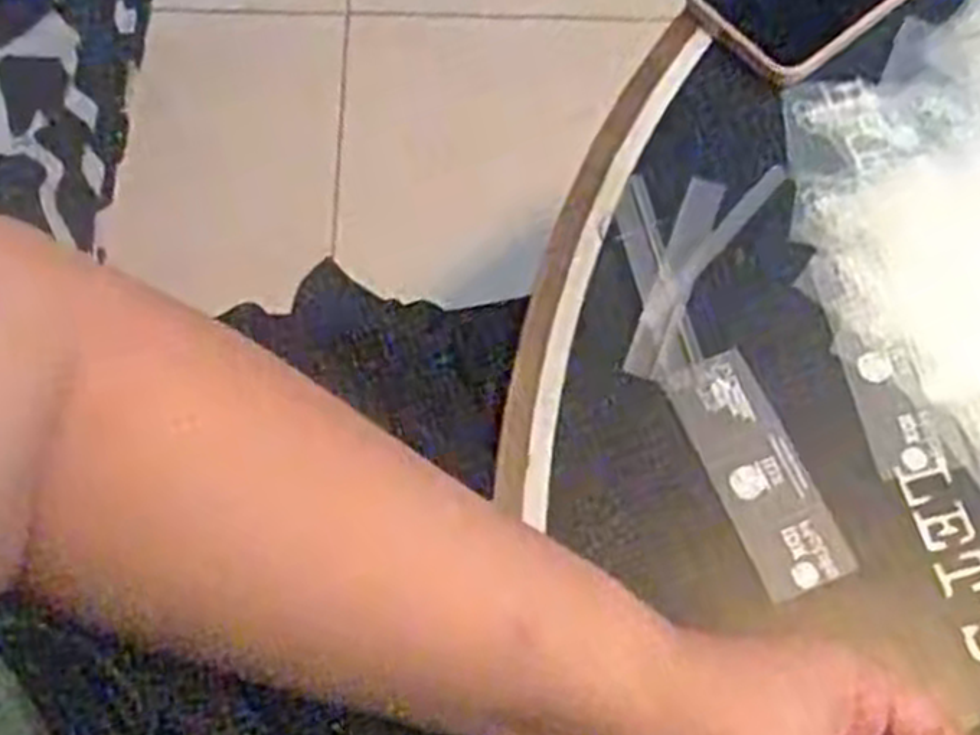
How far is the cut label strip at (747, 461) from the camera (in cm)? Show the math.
Endpoints: (700, 360), (818, 590)
Physical span ≈ 10.5 cm
Span in the image = √((818 - 700)² + (590 - 360)²) = 259 px
Focal length ≈ 1110 px
Depth = focal length × physical span / span in the image = 1110 × 10.5 / 259 = 45.0 cm
